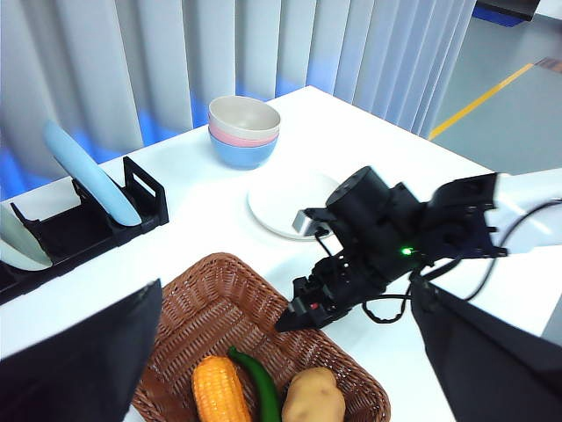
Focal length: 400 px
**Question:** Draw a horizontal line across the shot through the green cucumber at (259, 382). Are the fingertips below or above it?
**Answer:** above

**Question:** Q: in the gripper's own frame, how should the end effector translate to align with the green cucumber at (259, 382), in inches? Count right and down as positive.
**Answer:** -1.3, 11.5

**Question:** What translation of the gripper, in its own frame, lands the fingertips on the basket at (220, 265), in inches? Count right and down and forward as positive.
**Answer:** -3.7, 7.6, 15.0

